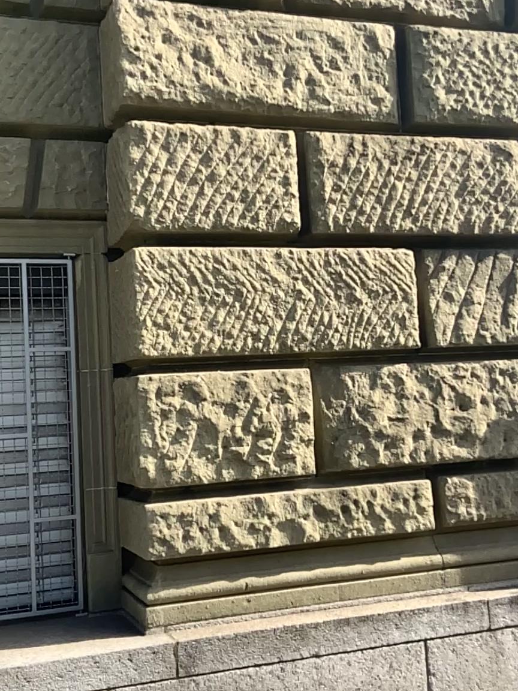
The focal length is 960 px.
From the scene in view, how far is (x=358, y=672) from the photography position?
3.79m

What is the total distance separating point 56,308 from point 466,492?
1.97 metres

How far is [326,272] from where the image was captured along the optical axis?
13.2 feet

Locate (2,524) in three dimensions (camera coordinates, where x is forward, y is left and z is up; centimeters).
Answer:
(411, 110, -77)

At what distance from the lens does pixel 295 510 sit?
3.89m

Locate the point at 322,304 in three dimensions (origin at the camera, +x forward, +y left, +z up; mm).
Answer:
(4023, -266, 174)

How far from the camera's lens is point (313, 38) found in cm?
416

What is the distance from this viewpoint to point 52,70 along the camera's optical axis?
4.08m

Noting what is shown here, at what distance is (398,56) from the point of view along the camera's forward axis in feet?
14.1

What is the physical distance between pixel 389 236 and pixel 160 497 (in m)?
1.49

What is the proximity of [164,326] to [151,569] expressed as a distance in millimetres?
957

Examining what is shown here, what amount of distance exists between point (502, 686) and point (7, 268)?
275cm

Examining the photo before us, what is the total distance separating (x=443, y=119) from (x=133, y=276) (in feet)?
5.38

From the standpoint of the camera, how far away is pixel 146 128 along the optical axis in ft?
12.5

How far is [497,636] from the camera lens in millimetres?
4035

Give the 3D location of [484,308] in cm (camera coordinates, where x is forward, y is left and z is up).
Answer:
(431, -101, 17)

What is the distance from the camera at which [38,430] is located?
4.20 meters

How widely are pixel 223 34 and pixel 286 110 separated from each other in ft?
1.35
